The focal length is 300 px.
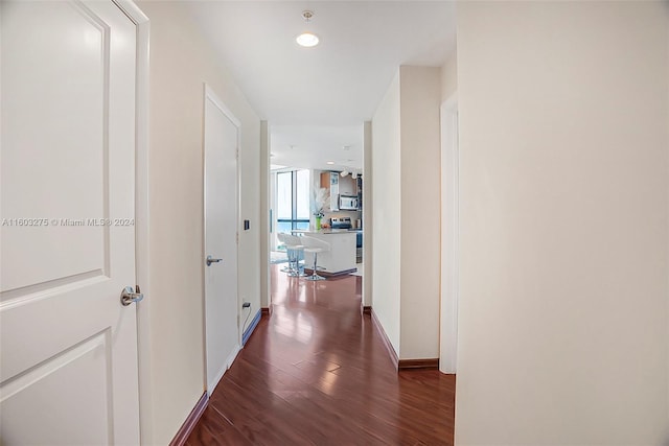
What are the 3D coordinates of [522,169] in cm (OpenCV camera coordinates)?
(57, -16, 92)

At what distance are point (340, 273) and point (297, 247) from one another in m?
1.12

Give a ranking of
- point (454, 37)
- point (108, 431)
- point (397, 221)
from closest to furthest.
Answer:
point (108, 431)
point (454, 37)
point (397, 221)

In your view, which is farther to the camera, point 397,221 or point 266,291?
point 266,291

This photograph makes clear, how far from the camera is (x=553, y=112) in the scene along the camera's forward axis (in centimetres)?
79

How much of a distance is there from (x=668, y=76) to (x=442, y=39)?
1826 mm

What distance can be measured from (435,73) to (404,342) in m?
2.23

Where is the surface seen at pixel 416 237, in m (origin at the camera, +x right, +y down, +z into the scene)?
(0.67, 0.12, 2.49)

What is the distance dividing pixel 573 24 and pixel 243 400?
8.14ft

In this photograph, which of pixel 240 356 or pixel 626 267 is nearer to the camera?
pixel 626 267

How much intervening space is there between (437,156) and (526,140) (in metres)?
1.62

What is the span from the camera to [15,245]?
0.78 m

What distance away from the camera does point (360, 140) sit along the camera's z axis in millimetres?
5398

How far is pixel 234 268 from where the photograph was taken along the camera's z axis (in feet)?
8.84

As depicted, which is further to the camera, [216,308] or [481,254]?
[216,308]

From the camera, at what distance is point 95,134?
41.4 inches

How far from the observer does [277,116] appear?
3.77 m

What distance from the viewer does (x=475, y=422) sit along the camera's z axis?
3.97 ft

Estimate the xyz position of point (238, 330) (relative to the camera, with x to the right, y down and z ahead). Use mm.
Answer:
(-886, 997, 2805)

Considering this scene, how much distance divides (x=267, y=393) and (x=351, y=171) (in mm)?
7794

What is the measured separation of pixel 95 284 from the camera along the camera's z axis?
3.47 feet

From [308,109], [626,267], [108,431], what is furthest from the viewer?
[308,109]

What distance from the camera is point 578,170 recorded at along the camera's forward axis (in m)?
0.71
